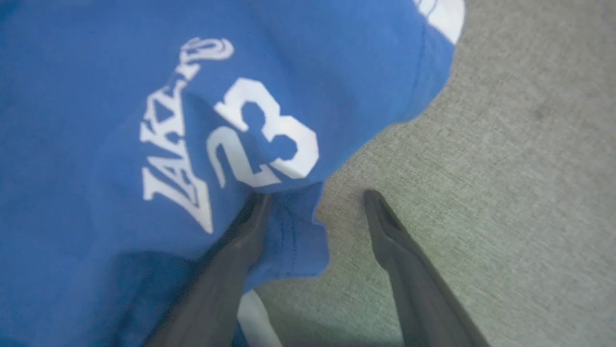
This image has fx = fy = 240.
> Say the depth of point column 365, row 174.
92 mm
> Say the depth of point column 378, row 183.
93 mm
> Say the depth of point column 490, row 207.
95 mm
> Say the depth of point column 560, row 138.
93 mm
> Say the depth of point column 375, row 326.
103 mm
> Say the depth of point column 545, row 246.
98 mm
